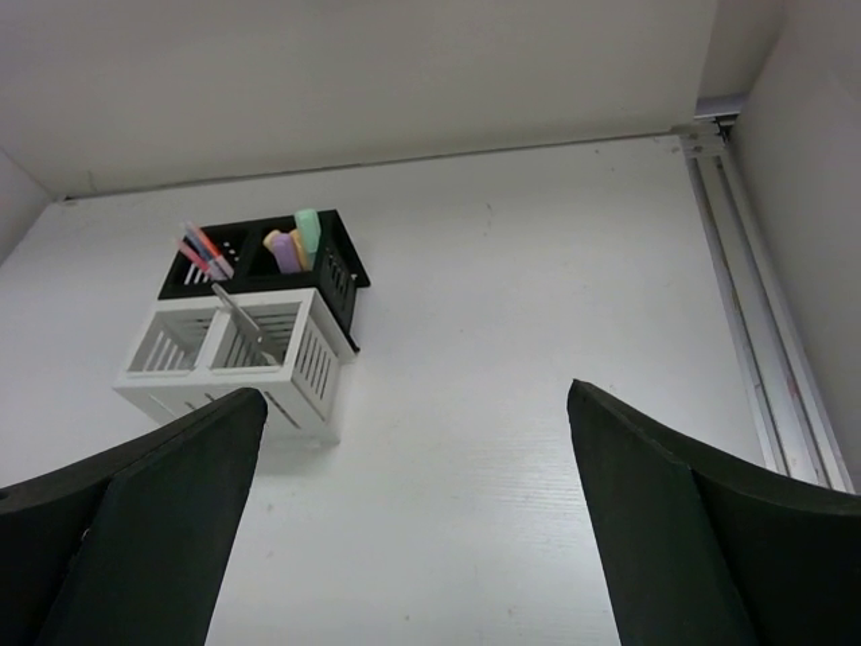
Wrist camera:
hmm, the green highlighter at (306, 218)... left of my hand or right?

Hmm, left.

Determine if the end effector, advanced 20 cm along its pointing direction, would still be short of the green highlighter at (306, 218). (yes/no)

yes

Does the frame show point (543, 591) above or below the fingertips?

Point (543, 591) appears below the fingertips in the frame.

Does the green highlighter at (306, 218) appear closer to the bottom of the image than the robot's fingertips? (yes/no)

No.

